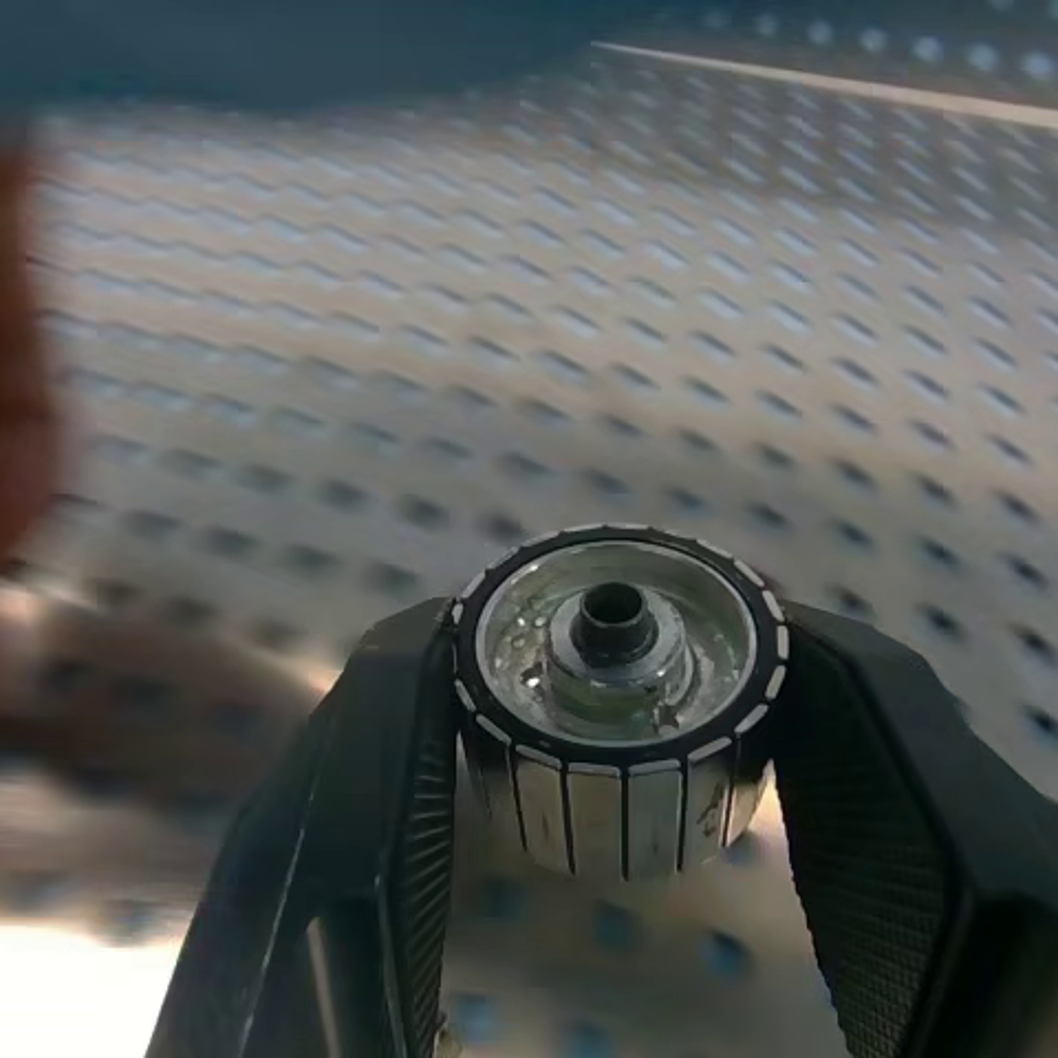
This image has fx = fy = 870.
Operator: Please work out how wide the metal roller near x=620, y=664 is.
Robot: Roughly 0.030m.
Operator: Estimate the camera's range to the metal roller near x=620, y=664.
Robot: Its depth is about 0.086m.
